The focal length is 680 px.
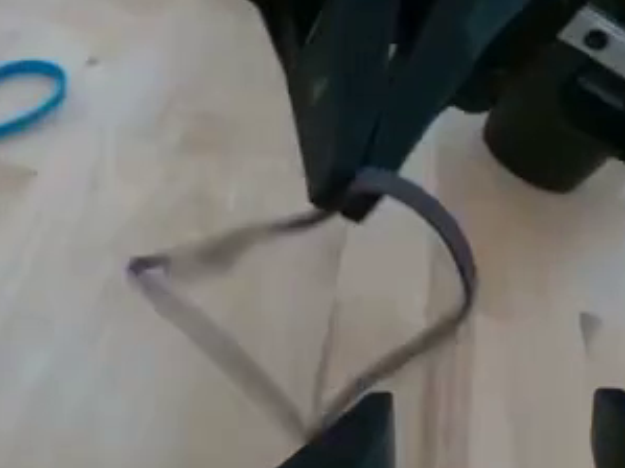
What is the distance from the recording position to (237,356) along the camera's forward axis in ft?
0.925

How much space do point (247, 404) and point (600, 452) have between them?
0.189m

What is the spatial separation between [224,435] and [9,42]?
0.799 ft

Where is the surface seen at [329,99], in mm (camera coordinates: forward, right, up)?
(118, 3, 23)

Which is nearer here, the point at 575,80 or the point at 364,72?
the point at 364,72

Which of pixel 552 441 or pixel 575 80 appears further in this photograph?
pixel 552 441

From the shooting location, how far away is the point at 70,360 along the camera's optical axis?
26.1cm

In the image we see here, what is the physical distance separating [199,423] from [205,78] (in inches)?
8.86

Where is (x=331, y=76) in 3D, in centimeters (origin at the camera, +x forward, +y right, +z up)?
(11.9, 0.4, 2.7)

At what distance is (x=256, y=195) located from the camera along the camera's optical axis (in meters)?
0.355

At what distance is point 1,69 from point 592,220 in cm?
35.3

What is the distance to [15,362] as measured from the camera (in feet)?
0.836

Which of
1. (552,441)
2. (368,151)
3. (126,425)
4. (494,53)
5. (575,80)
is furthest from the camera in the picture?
(552,441)

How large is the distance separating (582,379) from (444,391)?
86 millimetres

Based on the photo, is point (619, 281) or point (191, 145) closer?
point (191, 145)

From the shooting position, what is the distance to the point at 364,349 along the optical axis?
0.996ft

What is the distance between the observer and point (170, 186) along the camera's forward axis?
0.341 metres

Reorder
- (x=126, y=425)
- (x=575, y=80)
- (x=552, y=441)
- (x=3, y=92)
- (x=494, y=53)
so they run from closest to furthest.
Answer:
(x=494, y=53) → (x=575, y=80) → (x=126, y=425) → (x=552, y=441) → (x=3, y=92)

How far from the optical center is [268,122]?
402 mm

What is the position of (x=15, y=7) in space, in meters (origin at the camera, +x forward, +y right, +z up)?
(0.405, -0.156, 0.120)

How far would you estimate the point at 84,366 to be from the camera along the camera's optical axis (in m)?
0.261

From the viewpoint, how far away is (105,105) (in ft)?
1.213

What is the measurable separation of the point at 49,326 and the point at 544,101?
296mm
